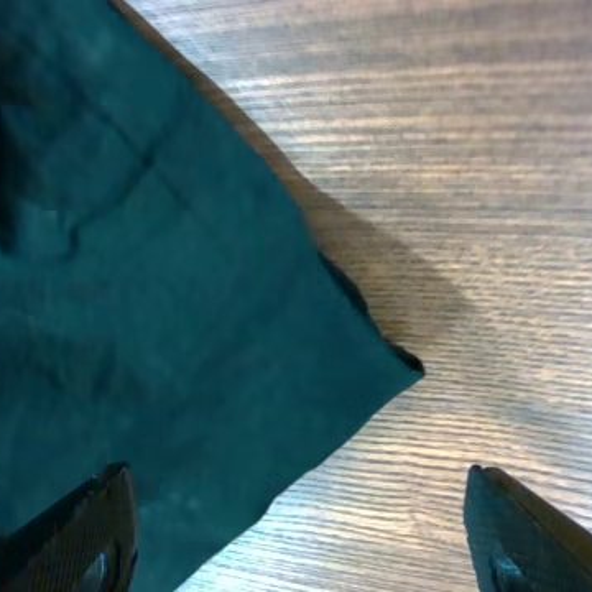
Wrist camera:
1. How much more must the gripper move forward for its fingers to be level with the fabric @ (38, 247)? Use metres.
0.095 m
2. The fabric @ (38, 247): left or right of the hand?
Left
